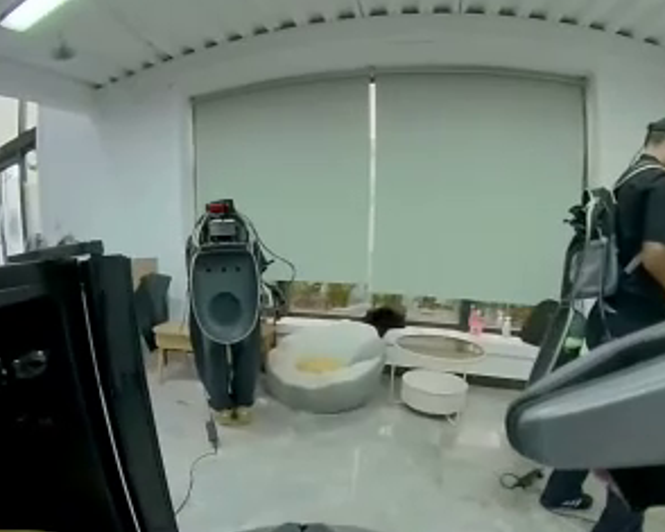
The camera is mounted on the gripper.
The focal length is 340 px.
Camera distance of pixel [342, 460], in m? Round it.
About 1.56 metres.
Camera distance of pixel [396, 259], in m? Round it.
About 2.99 metres.
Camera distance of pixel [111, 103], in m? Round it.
About 3.32 metres.
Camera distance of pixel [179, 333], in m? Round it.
About 2.52 metres.
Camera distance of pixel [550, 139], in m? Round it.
About 2.67 metres.
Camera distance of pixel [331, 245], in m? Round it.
About 3.09 metres.
